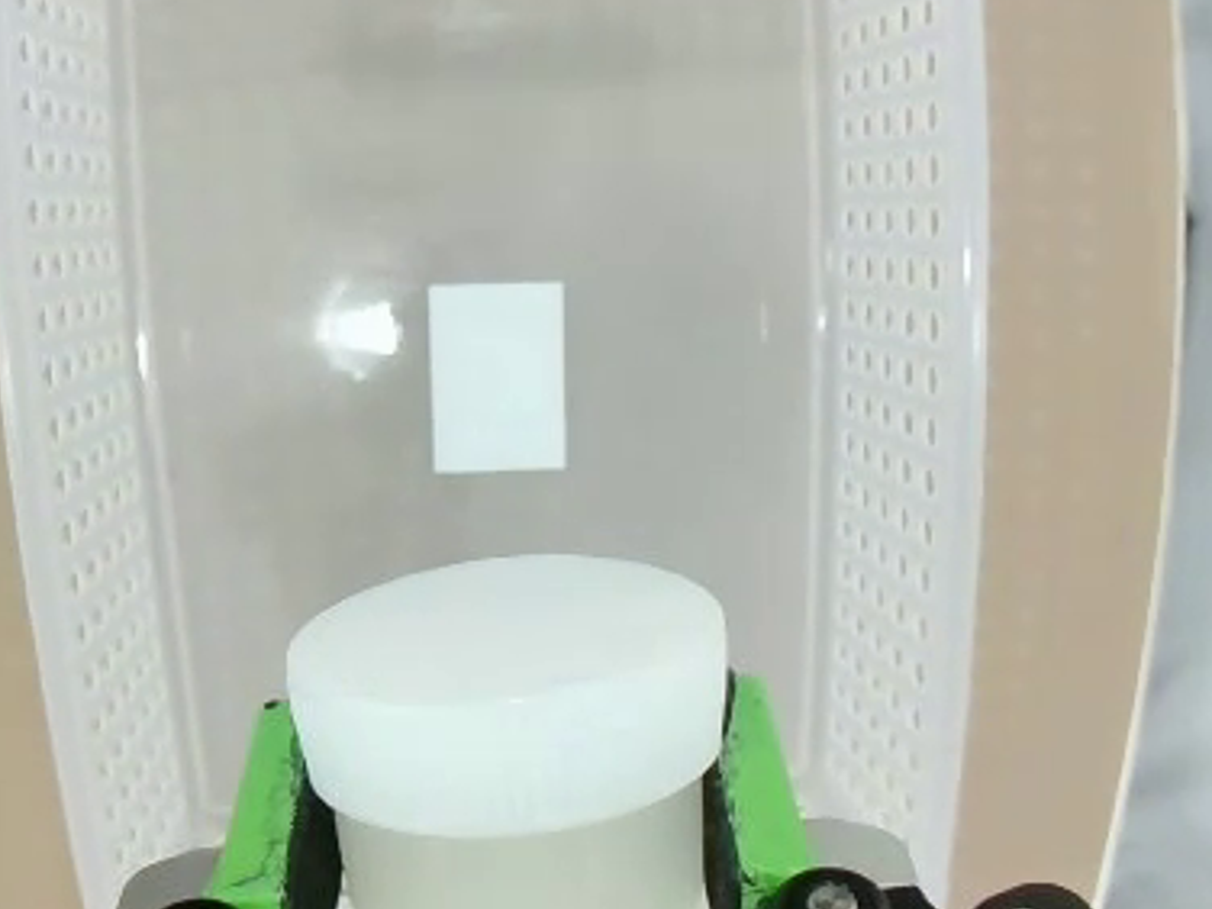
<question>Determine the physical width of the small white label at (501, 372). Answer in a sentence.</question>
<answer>To fit around the small white label at (501, 372), the fingers should spread 3.4 centimeters.</answer>
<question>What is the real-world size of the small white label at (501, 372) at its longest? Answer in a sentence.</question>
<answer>Taking its longest dimension, the small white label at (501, 372) measures about 4.9 centimeters.</answer>
